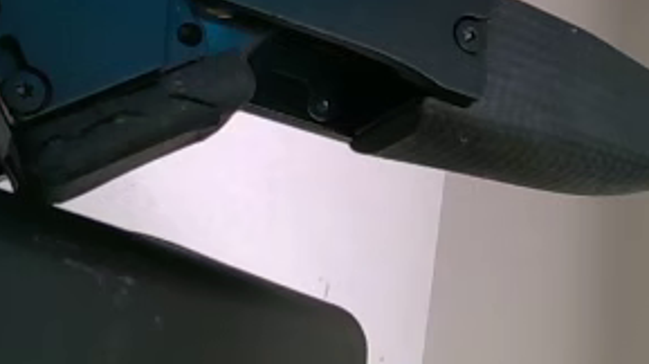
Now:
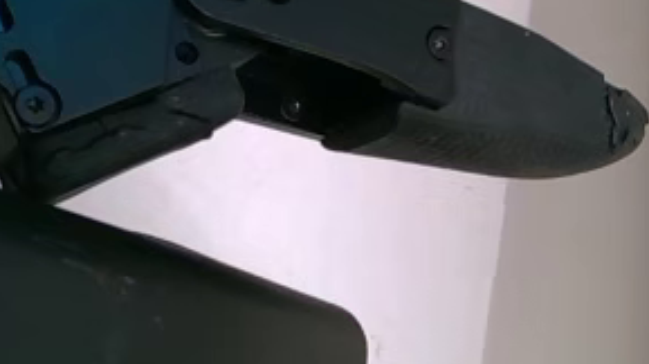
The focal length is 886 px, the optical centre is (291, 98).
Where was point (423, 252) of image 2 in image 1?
[369, 196]
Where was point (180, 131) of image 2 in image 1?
on the gripper
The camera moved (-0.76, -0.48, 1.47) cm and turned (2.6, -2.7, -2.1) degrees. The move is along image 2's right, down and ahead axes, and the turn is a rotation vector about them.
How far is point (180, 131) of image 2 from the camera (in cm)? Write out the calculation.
In image 1: it moves with the camera, so can't triangulate
Depth: about 9.1 cm
